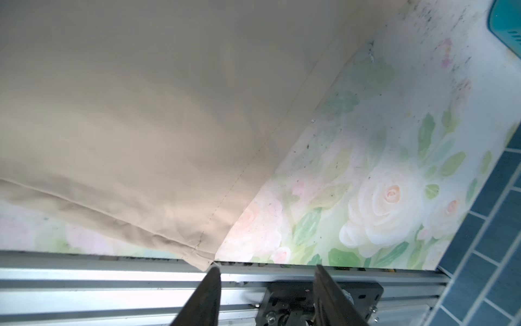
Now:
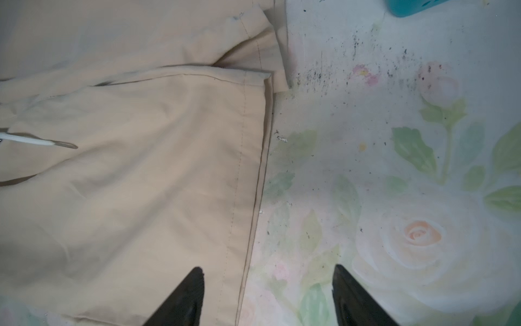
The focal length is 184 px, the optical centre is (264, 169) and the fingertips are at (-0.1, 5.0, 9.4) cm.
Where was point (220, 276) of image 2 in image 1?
[239, 168]
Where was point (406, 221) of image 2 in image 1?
[392, 183]
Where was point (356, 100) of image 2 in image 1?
[430, 69]
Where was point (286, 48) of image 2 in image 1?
out of view
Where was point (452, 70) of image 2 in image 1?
[470, 96]
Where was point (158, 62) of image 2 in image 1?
out of view
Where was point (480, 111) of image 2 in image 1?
[458, 134]
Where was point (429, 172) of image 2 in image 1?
[420, 157]
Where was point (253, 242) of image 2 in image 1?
[289, 149]
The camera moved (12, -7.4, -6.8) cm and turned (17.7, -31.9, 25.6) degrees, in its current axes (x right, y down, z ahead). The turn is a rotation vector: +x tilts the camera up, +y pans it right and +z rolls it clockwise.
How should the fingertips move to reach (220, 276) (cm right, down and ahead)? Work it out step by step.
Match in image 1: (239, 168)
Lens distortion: small
Corrected for the turn = (239, 168) rotated by (-17.7, 31.9, -25.6) degrees = (362, 216)
Disparity in x = 362 − 220 = 142 px
Pixels from centre = 362 − 264 = 98 px
Depth = (focal length × move right − pixels from centre × move ahead) ÷ disparity = (184 × 12 − 98 × (-6.8)) ÷ 142 = (2208 − (-666.4)) ÷ 142 = 2874.4 ÷ 142 = 20.2 cm
Right of the camera ≈ -4.9 cm
Down from the camera ≈ 10.9 cm
Offset = (right, down, depth) − fingertips = (-4.9, 10.9, 20.2) − (-0.1, 5.0, 9.4) = (-4.8, 5.9, 10.8) cm
Between the fingers? no
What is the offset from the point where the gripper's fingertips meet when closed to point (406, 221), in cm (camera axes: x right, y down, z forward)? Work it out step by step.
Match in image 1: (392, 183)
Lens distortion: small
Corrected for the turn = (392, 183) rotated by (-17.7, 31.9, -25.6) degrees = (699, 126)
Disparity in x = 699 − 406 = 293 px
Pixels from centre = 699 − 264 = 435 px
Depth = (focal length × move right − pixels from centre × move ahead) ÷ disparity = (184 × 12 − 435 × (-6.8)) ÷ 293 = (2208 − (-2958)) ÷ 293 = 5166 ÷ 293 = 17.6 cm
Right of the camera ≈ 13.6 cm
Down from the camera ≈ 4.7 cm
Offset = (right, down, depth) − fingertips = (13.6, 4.7, 17.6) − (-0.1, 5.0, 9.4) = (13.7, -0.3, 8.2) cm
Between the fingers? no
